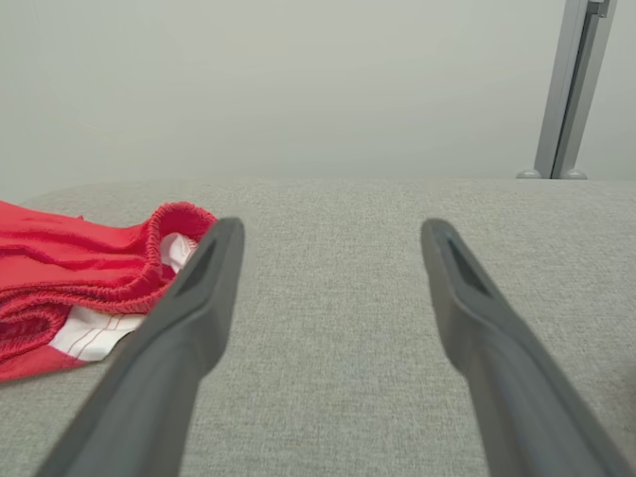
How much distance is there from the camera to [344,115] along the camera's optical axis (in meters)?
0.688

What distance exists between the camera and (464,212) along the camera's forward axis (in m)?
0.363

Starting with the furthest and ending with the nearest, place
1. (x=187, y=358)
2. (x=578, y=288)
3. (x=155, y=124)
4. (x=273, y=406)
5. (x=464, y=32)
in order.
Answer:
(x=155, y=124), (x=464, y=32), (x=578, y=288), (x=273, y=406), (x=187, y=358)

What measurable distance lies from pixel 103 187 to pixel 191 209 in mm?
235

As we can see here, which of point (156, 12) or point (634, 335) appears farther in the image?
point (156, 12)

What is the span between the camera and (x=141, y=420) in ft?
0.220

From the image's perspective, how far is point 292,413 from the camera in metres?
0.221

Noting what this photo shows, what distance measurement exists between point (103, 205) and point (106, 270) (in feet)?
0.559

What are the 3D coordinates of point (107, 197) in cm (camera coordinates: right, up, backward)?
(-19.8, 3.9, -44.6)

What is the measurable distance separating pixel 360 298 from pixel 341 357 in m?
0.046

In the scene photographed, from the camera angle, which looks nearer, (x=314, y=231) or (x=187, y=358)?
(x=187, y=358)

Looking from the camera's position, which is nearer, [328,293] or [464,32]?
[328,293]

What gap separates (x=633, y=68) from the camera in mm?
596

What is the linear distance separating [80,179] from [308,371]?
2.365ft

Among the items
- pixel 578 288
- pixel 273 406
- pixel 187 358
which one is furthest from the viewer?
pixel 578 288

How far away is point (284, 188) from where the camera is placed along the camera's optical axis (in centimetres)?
41.6

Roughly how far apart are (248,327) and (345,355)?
0.059 metres

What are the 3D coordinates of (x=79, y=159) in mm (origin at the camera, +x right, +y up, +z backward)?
(-402, 134, -793)

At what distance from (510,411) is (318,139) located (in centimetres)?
67.7

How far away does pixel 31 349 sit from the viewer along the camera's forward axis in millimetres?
258

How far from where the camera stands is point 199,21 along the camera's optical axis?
0.640m

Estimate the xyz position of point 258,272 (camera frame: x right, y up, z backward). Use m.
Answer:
(-0.038, -0.022, -0.310)

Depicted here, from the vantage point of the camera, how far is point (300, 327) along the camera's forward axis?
0.265 metres
